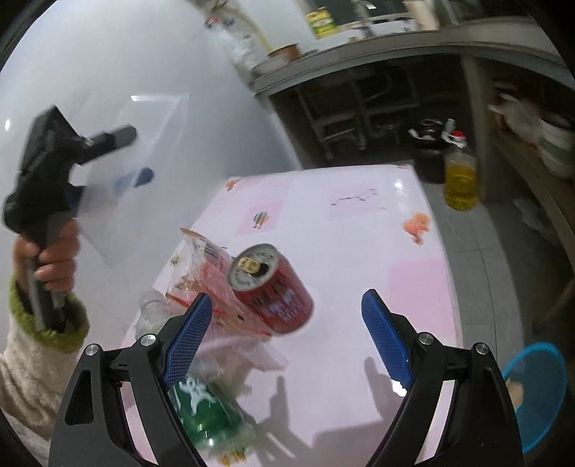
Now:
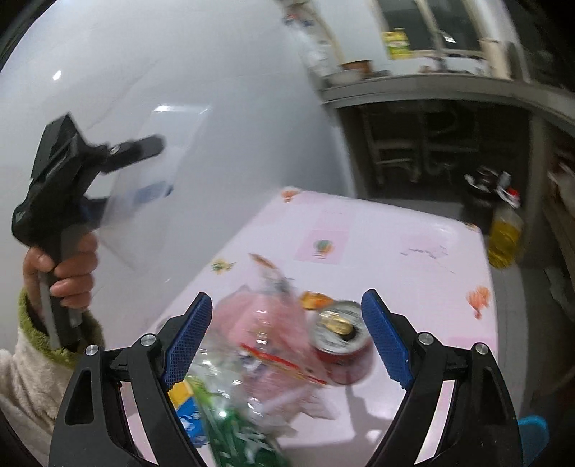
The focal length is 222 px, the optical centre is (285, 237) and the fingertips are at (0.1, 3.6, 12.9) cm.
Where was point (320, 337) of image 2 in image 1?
[237, 280]
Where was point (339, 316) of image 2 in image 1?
[249, 258]
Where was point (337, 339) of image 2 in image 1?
[249, 278]
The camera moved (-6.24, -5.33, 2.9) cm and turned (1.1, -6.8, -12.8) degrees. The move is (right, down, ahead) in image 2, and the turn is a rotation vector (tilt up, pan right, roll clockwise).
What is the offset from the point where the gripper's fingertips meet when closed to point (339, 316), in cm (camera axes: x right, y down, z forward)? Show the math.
In image 1: (249, 258)
Lens distortion: small
Without the rotation = (249, 258) rotated by (-1.1, 6.8, 12.8) degrees = (271, 256)
Parallax in x = 271 - 339 = -68 px
Pixels from centre = 271 - 285 = -14 px
Depth = (focal length · move right - pixels from centre · move ahead) / parallax = (222 · (-6.24) - (-14) · 2.9) / (-68) = (-1385.28 - (-40.6)) / (-68) = -1344.68 / (-68) = 19.8 cm
Right of the camera ≈ 5.2 cm
Down from the camera ≈ 7.6 cm
Offset = (right, down, depth) - fingertips = (5.2, 7.6, 19.8) - (0.1, 3.6, 12.9) = (5.1, 4.0, 6.9) cm
Between the fingers? no
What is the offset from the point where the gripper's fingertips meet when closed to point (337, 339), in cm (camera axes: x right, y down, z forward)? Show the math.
In image 1: (249, 278)
Lens distortion: too large to triangulate
Estimated depth ≈ 17.5 cm
Right of the camera ≈ 4.5 cm
Down from the camera ≈ 8.9 cm
Offset = (right, down, depth) - fingertips = (4.5, 8.9, 17.5) - (0.1, 3.6, 12.9) = (4.4, 5.3, 4.6) cm
Between the fingers? no
